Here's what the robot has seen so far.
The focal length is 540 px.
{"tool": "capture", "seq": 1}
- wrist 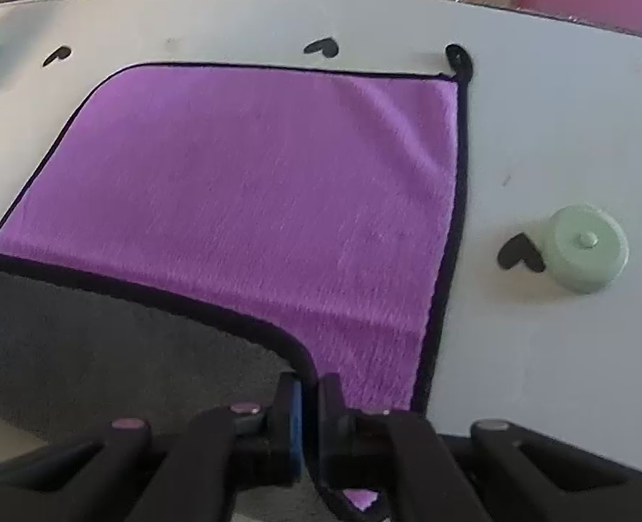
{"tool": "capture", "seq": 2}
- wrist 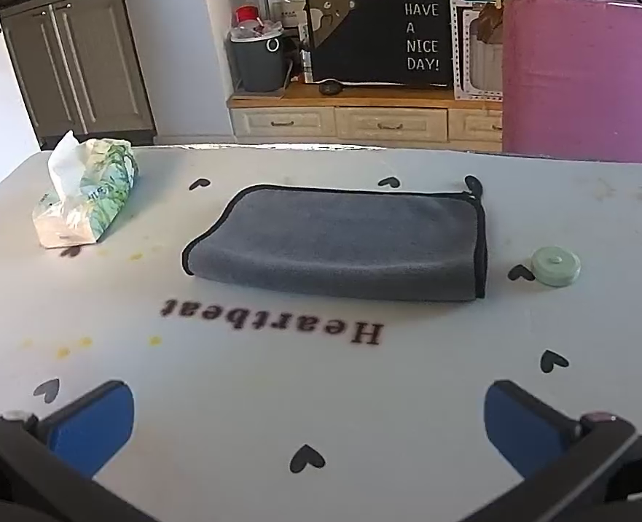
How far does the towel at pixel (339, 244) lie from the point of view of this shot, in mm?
555 millimeters.

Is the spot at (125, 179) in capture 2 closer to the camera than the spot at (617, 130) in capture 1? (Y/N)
N.

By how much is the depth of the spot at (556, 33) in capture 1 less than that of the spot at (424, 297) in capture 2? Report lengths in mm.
100 millimeters.

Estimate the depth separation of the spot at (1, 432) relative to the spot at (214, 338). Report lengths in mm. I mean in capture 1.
93 millimeters.

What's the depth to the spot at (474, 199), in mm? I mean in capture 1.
303 millimeters.

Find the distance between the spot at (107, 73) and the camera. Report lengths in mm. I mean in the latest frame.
2473 millimeters.

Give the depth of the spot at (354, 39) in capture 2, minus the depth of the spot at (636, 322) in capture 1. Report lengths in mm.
1884 millimeters.

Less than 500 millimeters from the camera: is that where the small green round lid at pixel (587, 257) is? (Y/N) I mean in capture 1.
Y.

